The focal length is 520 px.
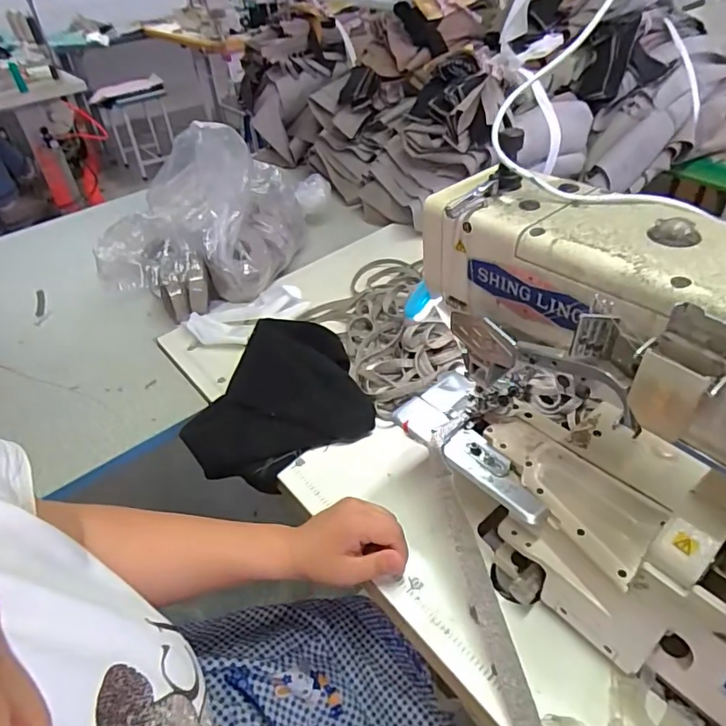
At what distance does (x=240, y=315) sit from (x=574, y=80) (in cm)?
82.5

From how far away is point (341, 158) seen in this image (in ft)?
3.687

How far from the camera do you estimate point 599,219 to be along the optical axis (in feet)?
1.077

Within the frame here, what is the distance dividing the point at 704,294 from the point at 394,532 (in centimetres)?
33.6

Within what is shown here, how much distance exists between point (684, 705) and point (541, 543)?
15.9 centimetres

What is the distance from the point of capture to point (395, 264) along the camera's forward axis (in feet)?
2.905

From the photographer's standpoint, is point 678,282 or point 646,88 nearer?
point 678,282

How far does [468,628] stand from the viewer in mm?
473

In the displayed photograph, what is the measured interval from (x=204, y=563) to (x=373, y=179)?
2.671ft

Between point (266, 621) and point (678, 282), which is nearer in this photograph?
point (678, 282)

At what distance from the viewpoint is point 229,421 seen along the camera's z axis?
647 mm

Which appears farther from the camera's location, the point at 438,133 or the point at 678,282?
the point at 438,133

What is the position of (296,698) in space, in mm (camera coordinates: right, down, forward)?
(-77, 388, 602)

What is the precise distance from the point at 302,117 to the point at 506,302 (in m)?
1.008

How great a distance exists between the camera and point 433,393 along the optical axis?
54.1cm

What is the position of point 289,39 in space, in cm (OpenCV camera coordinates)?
(-16.5, -72.5, 116.8)

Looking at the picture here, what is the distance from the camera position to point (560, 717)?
403mm

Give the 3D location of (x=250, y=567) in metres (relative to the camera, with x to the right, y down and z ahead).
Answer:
(-0.104, 0.190, 0.484)

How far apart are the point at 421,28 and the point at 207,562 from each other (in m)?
1.061

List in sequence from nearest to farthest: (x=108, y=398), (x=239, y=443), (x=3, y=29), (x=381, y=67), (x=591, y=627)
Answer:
(x=591, y=627) < (x=239, y=443) < (x=108, y=398) < (x=381, y=67) < (x=3, y=29)

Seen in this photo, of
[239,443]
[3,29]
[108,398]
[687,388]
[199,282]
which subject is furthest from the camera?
[3,29]

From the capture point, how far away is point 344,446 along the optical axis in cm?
63.9

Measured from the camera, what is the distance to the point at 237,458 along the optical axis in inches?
24.64
